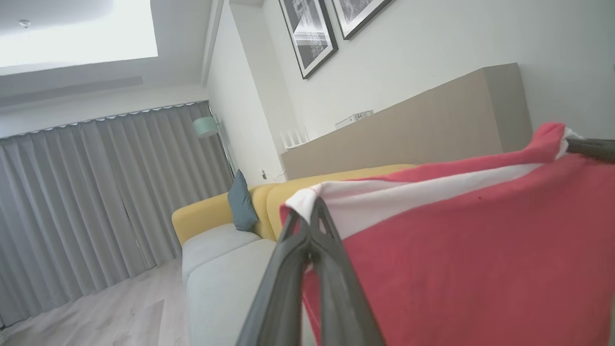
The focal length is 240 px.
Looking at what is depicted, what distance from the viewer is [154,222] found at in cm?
318.3

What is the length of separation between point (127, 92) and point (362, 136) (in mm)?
3537

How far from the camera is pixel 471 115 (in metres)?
0.69

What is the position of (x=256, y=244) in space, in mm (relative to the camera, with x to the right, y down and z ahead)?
(-331, 396, 1534)

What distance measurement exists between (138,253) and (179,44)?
2661 millimetres

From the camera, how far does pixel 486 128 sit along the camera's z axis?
0.67 meters

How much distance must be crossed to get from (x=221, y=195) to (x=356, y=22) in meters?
2.25

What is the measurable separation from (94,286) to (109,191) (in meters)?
1.18

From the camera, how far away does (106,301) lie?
2.32 m

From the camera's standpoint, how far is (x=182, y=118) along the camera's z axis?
11.420 ft

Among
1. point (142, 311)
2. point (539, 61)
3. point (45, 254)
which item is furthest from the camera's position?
point (45, 254)

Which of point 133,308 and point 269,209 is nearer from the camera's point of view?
point 269,209

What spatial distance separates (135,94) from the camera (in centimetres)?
317.0

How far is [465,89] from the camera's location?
2.238 ft

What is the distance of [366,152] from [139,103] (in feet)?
11.38

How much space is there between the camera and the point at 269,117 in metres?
1.96

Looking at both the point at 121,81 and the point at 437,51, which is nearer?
the point at 437,51

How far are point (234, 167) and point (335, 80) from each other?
2.30 m

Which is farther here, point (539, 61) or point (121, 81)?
point (121, 81)

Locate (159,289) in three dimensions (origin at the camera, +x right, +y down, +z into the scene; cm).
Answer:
(-146.7, 104.5, 228.1)

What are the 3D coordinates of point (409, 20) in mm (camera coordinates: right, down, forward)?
(447, -717, 1008)

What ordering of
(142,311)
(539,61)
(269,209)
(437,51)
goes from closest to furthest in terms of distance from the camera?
(539,61)
(437,51)
(269,209)
(142,311)

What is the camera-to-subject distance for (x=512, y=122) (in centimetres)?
68.4
